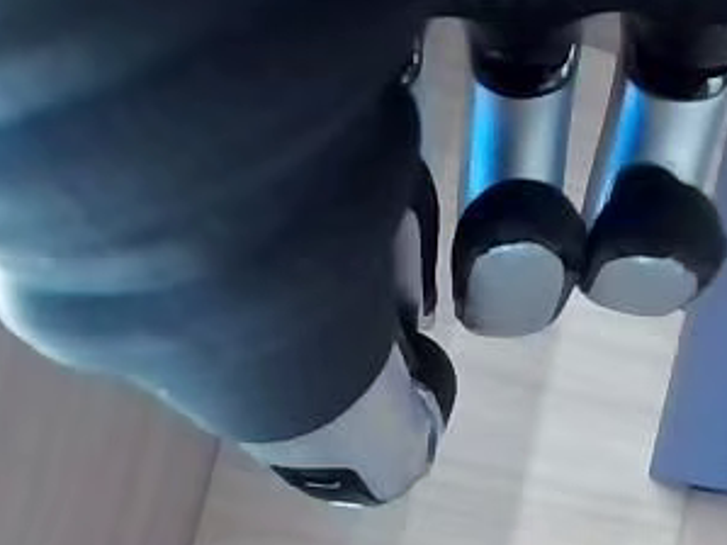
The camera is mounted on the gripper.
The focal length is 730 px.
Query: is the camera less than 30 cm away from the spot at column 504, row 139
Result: Yes.
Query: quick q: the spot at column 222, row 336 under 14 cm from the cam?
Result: Yes.
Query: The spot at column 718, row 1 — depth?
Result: 8.3 cm.
